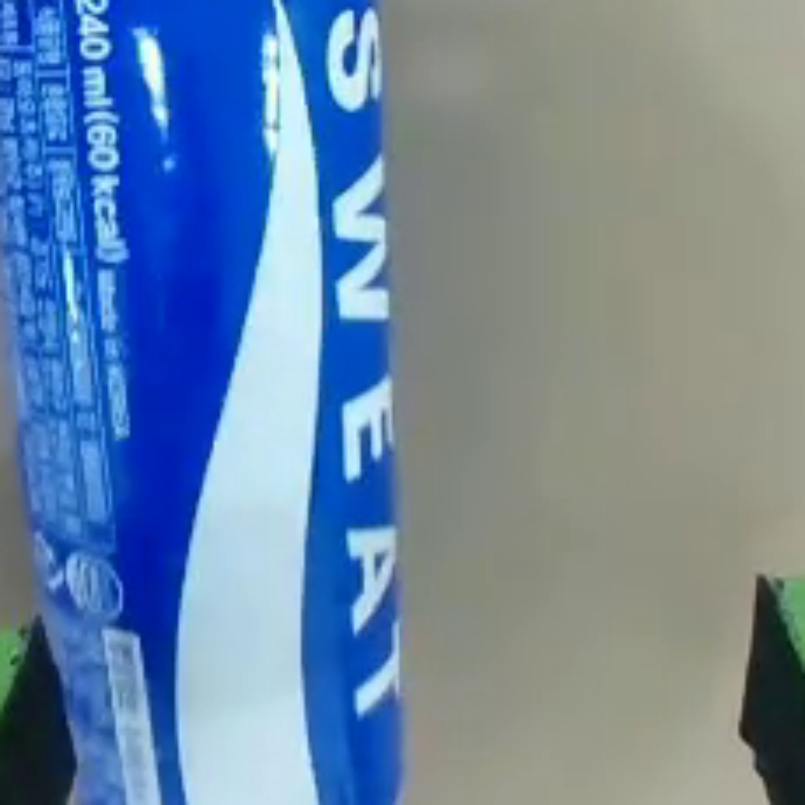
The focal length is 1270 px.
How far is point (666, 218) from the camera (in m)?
0.199
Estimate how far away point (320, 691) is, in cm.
16.1
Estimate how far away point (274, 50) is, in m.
0.139
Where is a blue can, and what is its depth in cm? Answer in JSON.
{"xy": [180, 61], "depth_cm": 13.7}
